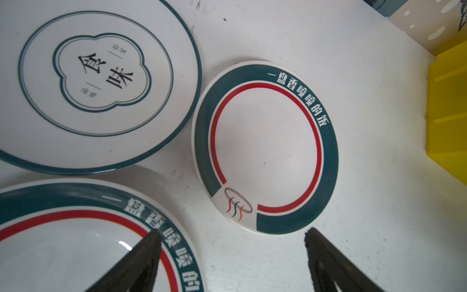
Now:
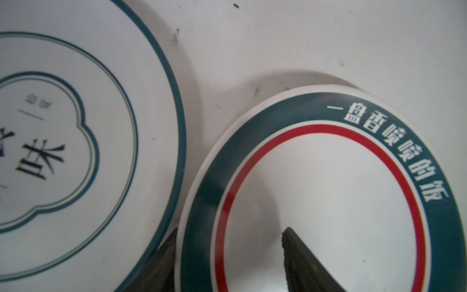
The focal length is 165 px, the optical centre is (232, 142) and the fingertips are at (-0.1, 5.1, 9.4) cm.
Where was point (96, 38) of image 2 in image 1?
[152, 22]
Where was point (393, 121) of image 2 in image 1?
[301, 84]
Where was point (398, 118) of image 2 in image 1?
[303, 82]
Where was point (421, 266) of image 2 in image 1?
[318, 158]
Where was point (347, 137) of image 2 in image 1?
[278, 91]
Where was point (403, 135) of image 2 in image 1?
[306, 91]
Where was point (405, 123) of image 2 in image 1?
[306, 85]
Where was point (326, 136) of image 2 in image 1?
[270, 89]
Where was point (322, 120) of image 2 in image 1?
[268, 80]
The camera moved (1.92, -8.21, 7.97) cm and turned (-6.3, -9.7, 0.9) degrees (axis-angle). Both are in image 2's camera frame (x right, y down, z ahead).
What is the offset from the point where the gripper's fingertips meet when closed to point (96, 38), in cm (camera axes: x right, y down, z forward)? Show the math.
Same point in image 1: (152, 22)
Lens distortion: small
Without the rotation = (152, 22) rotated by (6.3, 9.7, -0.9) degrees = (177, 3)
Parallax in x = 177 - 96 = 81 px
Pixels from centre = 177 - 232 = -55 px
Depth = (focal length * move right - pixels from centre * move ahead) / parallax = (165 * 1.92 - (-55) * 7.97) / 81 = (316.8 - (-438.35)) / 81 = 755.15 / 81 = 9.3 cm
Right of the camera: about -7.7 cm
Down from the camera: about -5.5 cm
From the fingertips = (right, down, depth) - fingertips = (-7.7, -5.5, 9.3) - (-0.1, 5.1, 9.4) = (-7.6, -10.6, -0.1) cm
Would closing now pinch that exact spot? no
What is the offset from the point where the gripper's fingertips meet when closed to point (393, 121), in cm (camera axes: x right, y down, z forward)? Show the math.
Same point in image 1: (301, 84)
Lens distortion: small, but non-square pixels can throw off triangulation
Depth: about 10.4 cm
Right of the camera = (x - centre x) * depth / focal length = (393 - 232) * 10.4 / 165 = 10.1 cm
Down from the camera = (y - centre y) * depth / focal length = (121 - 142) * 10.4 / 165 = -1.3 cm
From the fingertips = (right, down, depth) - fingertips = (10.1, -1.3, 10.4) - (-0.1, 5.1, 9.4) = (10.2, -6.4, 1.0) cm
Would closing now pinch that exact spot? no
